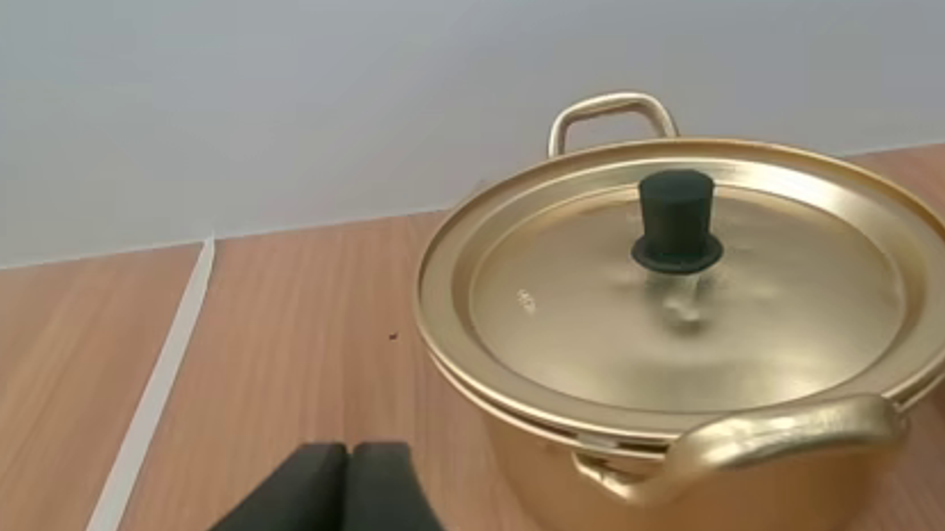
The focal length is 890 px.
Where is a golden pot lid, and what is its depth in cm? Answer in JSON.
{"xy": [638, 290], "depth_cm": 26.9}
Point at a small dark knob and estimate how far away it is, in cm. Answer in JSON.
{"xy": [679, 244], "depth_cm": 27.2}
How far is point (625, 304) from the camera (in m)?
0.266
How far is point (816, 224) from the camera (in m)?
0.299
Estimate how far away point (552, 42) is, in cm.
44.7
